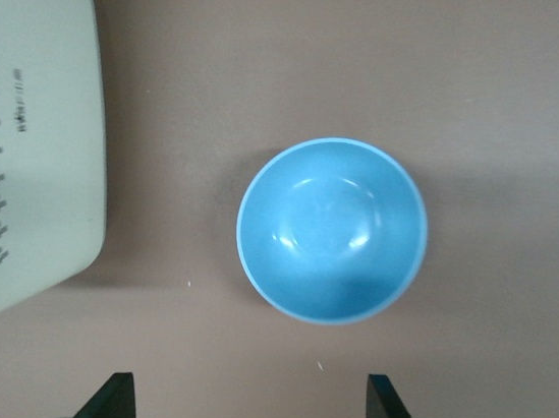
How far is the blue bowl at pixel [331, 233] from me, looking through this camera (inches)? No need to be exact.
It's about 13 in away.

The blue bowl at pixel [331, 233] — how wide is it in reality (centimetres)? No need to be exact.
Around 14 cm across.

